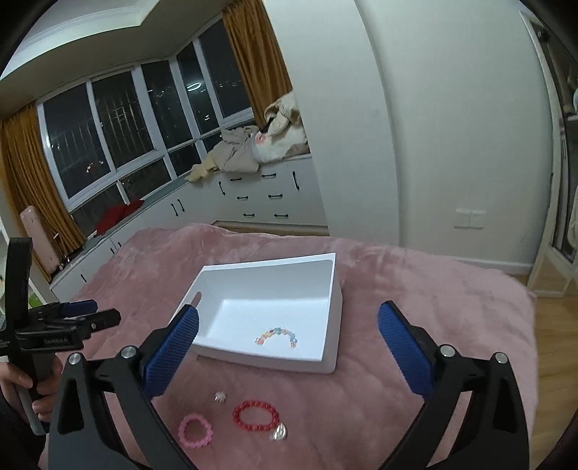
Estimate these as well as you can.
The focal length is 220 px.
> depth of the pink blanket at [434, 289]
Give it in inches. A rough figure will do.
13 inches.
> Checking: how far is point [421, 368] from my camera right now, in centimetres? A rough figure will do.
6 centimetres.
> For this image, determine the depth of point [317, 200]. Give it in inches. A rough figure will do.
59 inches.
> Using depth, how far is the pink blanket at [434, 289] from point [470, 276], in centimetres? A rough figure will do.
9 centimetres.
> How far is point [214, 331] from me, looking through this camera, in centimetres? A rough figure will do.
43 centimetres.
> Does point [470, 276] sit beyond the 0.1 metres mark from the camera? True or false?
True.
